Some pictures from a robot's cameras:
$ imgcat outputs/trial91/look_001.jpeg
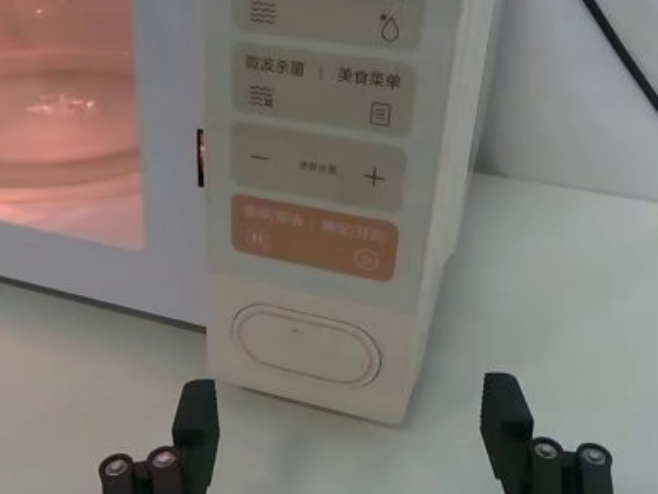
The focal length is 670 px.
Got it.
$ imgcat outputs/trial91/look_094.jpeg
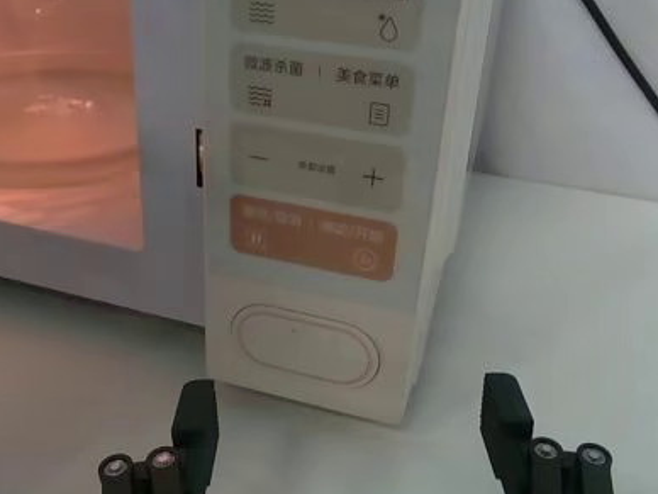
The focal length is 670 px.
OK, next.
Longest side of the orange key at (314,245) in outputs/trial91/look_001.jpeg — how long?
Approx. 2 in.
